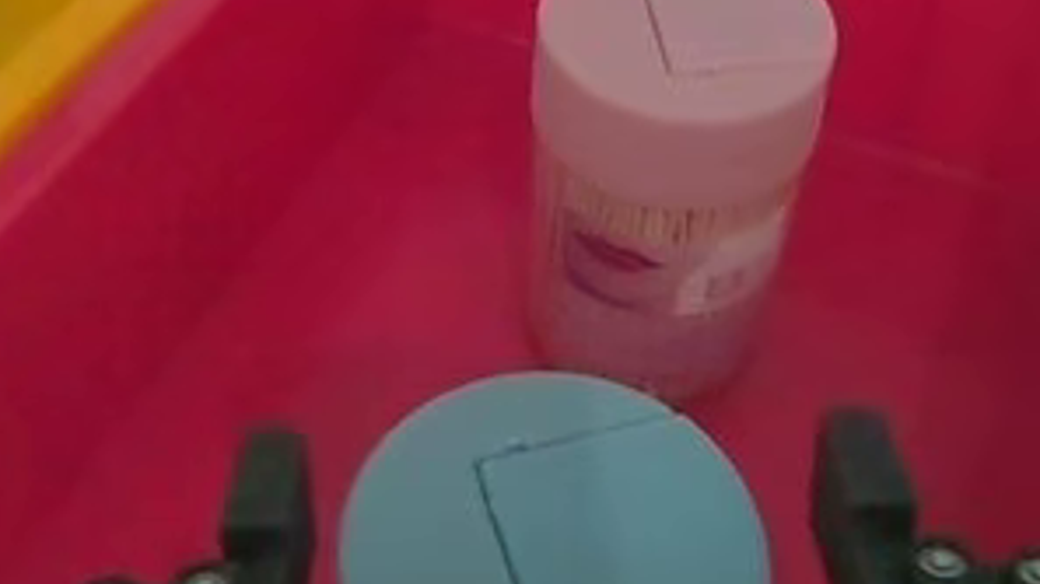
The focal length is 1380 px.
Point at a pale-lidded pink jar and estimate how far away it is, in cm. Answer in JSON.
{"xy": [688, 47], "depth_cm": 24.0}
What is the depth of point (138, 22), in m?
0.27
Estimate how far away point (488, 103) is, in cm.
35.9
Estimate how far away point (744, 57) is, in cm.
23.8
